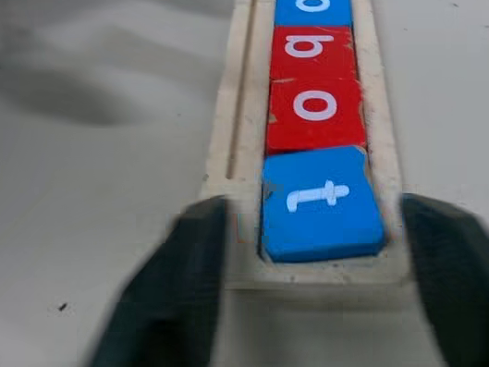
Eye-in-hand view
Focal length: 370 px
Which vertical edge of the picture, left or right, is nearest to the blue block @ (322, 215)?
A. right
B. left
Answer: A
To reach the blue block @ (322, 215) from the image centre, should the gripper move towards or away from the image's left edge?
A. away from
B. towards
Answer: A
